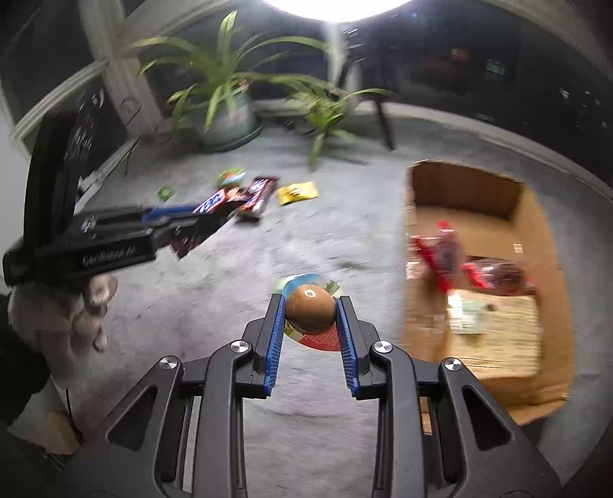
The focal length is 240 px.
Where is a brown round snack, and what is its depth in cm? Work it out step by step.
Pixel: (309, 307)
Opposite edges: (293, 291), (329, 327)
Size in the image = sqrt((329 - 293)^2 + (327 - 291)^2) = 51 px
True size ≈ 2.6 cm
Distance from the camera = focal length * true size / size in the image = 240 * 2.6 / 51 = 12.2 cm
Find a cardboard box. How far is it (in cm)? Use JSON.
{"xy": [497, 218], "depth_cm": 23.6}
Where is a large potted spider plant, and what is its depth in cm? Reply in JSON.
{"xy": [213, 106], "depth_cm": 31.2}
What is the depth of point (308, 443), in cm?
14.4
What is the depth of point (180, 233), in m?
0.151
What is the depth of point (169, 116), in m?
0.662
